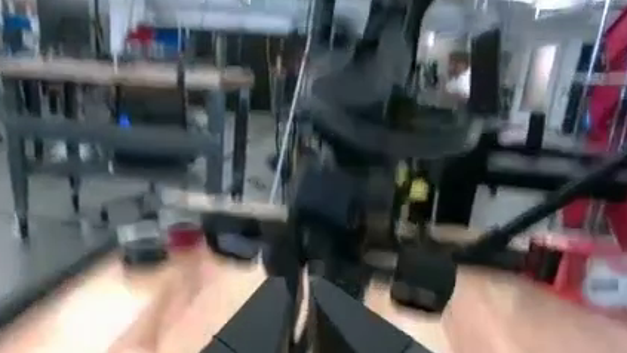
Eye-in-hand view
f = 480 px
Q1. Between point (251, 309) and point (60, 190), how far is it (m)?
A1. about 3.71 metres

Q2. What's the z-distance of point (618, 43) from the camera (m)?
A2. about 1.95 metres

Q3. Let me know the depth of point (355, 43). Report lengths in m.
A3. about 0.36 metres

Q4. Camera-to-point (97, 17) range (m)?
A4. about 3.13 metres

